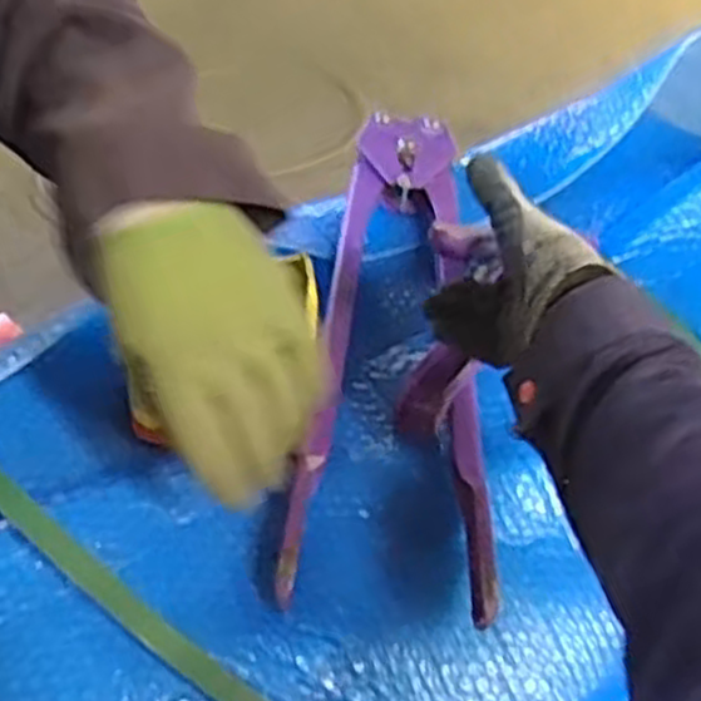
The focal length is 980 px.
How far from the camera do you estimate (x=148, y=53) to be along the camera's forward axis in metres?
0.523

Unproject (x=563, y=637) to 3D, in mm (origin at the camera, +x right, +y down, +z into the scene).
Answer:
(135, 183, 606)

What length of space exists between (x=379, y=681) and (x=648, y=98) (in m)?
0.620

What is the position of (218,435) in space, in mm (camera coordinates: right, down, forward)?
(-67, 44, 498)

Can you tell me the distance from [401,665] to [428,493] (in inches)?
4.53

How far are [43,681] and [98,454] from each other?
15.8 cm

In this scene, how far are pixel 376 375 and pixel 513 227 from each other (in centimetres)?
18.0

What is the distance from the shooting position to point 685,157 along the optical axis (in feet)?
2.954

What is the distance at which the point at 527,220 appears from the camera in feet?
1.847

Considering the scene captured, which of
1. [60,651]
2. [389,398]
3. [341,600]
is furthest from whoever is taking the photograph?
[389,398]

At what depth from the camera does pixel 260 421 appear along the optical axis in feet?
1.662

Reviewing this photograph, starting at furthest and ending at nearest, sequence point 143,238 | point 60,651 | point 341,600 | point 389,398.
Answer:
point 389,398 > point 341,600 > point 60,651 > point 143,238

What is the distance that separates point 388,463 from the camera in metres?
0.648

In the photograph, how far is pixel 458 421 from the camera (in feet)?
2.157

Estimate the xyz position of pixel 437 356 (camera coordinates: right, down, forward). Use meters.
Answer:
(0.058, 0.005, 0.659)

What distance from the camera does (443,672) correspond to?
1.886 ft

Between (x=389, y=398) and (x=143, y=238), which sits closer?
(x=143, y=238)

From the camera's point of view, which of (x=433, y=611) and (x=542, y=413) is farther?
(x=433, y=611)

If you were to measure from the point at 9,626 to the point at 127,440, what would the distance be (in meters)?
0.150

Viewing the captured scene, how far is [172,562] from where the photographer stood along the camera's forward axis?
0.574 metres

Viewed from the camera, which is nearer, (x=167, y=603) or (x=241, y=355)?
(x=241, y=355)

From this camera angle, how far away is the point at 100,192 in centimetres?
47.6

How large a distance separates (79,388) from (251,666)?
232 mm
